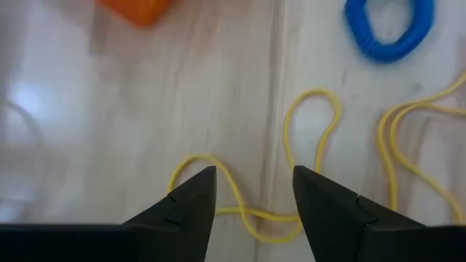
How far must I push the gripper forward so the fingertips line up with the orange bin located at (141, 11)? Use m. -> I'd say 0.048 m.
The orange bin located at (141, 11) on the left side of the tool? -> Yes
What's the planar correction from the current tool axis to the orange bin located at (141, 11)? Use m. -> Go 0.062 m left and 0.075 m up.
